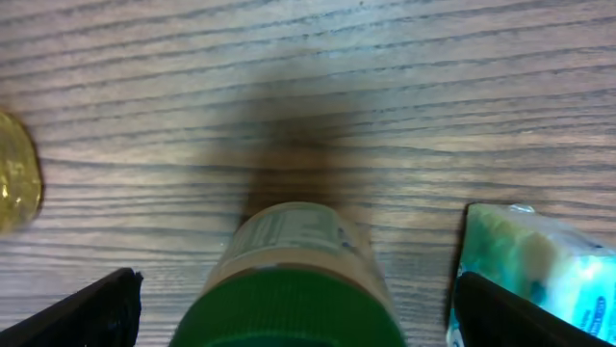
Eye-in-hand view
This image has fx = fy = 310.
What horizontal direction, left or right, takes the small teal packet @ column 538, row 260 to the green lid @ column 295, row 290 in this picture?

left

Advancing 2 cm: do the gripper fingertips stop short of the small teal packet @ column 538, row 260?

no

